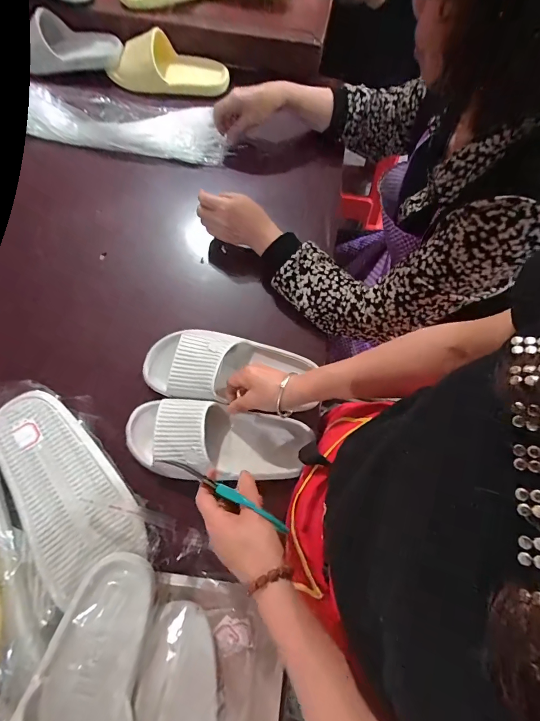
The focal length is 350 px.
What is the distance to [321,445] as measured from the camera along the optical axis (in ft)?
1.364

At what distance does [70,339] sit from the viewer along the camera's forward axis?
77.0 cm

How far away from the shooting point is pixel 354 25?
2.973 feet

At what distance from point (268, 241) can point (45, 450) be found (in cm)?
43.4

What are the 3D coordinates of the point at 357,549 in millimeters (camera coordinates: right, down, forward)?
(77, 166, 313)

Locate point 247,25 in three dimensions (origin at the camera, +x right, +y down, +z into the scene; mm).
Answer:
(-46, -698, 738)

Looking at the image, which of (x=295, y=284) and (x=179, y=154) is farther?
(x=179, y=154)

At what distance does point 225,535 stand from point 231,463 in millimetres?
150

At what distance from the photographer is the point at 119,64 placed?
2.395 ft

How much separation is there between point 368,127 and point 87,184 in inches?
21.58

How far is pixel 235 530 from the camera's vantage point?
336 mm

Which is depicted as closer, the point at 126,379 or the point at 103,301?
the point at 103,301

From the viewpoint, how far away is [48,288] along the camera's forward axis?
71.1cm

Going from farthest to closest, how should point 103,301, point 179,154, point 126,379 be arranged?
1. point 126,379
2. point 103,301
3. point 179,154

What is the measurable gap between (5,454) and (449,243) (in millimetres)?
602

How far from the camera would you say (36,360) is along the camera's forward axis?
74.5 cm

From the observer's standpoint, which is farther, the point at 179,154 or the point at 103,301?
the point at 103,301

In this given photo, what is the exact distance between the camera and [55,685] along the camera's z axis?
0.330 metres

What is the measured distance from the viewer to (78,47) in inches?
29.39

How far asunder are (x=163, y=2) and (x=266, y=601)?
40.83 inches

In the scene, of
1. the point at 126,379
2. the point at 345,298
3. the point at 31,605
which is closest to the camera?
the point at 31,605

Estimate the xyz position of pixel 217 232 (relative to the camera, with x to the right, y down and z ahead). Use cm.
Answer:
(-8.8, -21.2, 58.9)

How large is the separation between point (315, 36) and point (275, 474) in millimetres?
834
